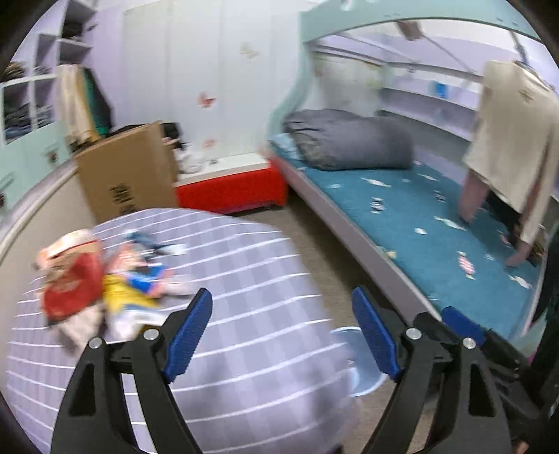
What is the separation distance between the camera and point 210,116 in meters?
1.40

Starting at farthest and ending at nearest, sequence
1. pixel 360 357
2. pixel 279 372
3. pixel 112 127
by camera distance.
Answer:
1. pixel 112 127
2. pixel 360 357
3. pixel 279 372

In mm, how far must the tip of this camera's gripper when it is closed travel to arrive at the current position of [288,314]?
102

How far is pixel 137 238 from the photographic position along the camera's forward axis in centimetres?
28.0

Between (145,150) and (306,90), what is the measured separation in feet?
4.43

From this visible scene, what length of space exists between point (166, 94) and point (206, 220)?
4.828 ft

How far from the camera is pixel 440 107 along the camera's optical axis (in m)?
1.13

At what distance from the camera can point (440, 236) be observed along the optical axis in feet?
2.46

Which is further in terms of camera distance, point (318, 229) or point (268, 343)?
point (318, 229)

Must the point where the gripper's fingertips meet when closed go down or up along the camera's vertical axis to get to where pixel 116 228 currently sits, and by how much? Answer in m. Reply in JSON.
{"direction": "up", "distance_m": 0.044}

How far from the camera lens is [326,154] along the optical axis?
1190 mm

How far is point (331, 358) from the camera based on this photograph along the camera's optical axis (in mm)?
175

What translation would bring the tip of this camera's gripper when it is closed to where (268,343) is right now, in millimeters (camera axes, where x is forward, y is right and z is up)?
(61, -13, -74)

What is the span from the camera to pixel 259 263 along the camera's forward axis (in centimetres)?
27.8

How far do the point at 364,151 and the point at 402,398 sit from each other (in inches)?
54.61

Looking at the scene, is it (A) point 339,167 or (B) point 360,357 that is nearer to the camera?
(B) point 360,357

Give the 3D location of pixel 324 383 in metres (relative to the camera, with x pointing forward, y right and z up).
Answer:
(0.155, 0.038, -0.135)

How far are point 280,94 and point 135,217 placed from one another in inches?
61.19

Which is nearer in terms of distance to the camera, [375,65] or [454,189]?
[454,189]

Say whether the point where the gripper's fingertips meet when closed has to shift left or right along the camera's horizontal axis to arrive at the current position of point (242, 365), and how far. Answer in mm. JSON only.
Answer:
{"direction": "left", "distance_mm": 37}

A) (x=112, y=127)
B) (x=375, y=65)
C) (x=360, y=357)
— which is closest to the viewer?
(x=360, y=357)

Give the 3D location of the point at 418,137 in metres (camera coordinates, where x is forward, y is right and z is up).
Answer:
(1.486, 1.215, 0.846)

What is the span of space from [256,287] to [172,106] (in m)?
1.61

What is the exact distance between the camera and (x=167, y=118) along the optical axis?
4.189 ft

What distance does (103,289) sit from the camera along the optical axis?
0.18m

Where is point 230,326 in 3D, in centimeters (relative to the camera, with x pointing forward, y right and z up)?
(20.6, -5.5, -9.9)

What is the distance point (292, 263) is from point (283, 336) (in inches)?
4.02
